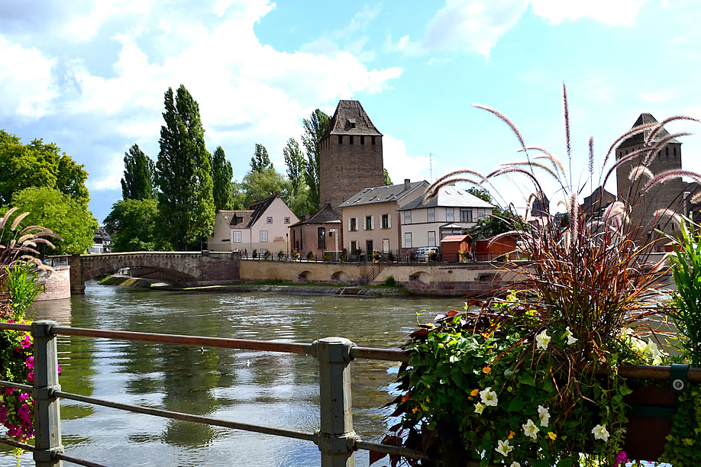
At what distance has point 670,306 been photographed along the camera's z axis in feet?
6.60

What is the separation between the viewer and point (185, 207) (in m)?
59.9

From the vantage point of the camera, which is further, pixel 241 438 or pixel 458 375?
pixel 241 438

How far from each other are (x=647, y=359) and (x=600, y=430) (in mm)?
257

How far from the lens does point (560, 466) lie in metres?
2.09

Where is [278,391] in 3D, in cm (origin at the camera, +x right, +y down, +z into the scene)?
(-131, 287, 1328)

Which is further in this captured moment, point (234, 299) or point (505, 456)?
point (234, 299)

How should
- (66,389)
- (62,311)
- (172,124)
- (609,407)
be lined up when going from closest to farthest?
(609,407) → (66,389) → (62,311) → (172,124)

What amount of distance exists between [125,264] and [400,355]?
170 feet

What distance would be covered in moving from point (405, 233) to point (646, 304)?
4908cm

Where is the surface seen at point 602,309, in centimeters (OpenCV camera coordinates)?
(72, 22, 207)

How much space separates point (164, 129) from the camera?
5983cm

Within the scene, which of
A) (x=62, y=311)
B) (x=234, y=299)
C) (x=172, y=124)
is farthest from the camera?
(x=172, y=124)

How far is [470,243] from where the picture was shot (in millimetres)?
42906

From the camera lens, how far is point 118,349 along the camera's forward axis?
1926 cm

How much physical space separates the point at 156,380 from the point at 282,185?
208 feet

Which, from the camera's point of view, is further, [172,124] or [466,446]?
[172,124]

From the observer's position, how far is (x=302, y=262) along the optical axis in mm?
52043

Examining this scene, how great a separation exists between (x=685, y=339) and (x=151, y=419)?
33.0 ft

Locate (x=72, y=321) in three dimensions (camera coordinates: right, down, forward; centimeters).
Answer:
(-1091, 346, 2878)

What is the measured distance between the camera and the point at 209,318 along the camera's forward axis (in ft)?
98.6

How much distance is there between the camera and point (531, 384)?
2.08 meters

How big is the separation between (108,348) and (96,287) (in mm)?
47133
